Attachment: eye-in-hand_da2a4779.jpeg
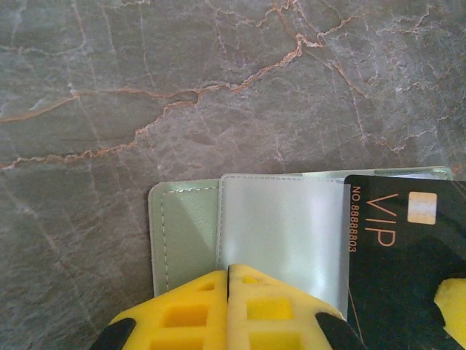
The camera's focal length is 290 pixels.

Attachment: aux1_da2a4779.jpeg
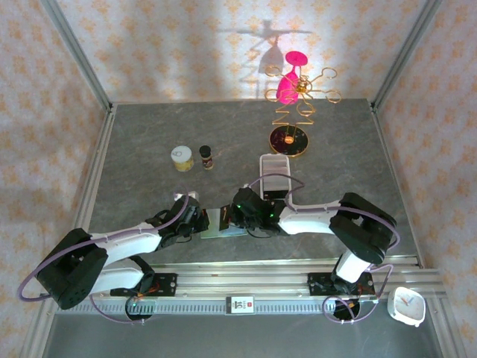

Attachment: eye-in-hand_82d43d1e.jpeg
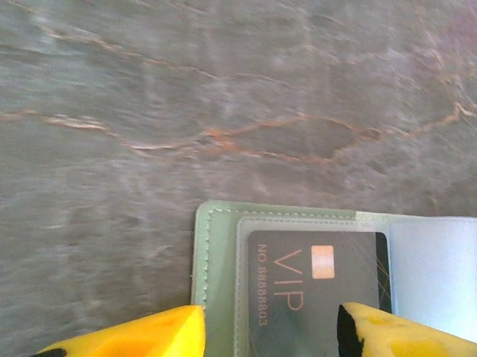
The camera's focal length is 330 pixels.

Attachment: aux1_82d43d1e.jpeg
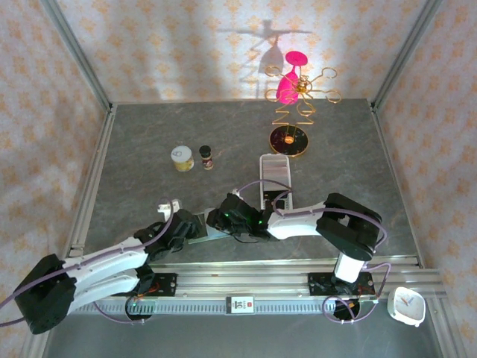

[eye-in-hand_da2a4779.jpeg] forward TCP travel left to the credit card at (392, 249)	1.3 cm
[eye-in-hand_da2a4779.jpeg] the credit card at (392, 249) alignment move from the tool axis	5.8 cm right / 0.3 cm up
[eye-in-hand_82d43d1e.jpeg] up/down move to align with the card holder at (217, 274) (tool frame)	0.5 cm up
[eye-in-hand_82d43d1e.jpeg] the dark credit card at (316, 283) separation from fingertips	3.0 cm
